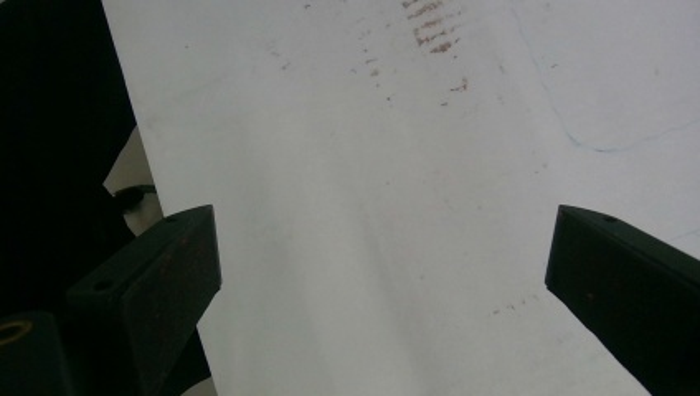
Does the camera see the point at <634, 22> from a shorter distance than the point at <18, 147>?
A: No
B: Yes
B

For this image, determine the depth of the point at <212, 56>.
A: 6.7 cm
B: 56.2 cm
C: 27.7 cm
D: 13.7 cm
C

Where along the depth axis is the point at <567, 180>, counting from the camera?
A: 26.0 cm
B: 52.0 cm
A

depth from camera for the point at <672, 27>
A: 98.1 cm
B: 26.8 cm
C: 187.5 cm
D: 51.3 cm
B

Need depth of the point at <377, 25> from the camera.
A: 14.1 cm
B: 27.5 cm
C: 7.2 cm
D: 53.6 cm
B

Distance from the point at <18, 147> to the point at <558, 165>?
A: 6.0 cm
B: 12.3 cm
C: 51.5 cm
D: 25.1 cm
C

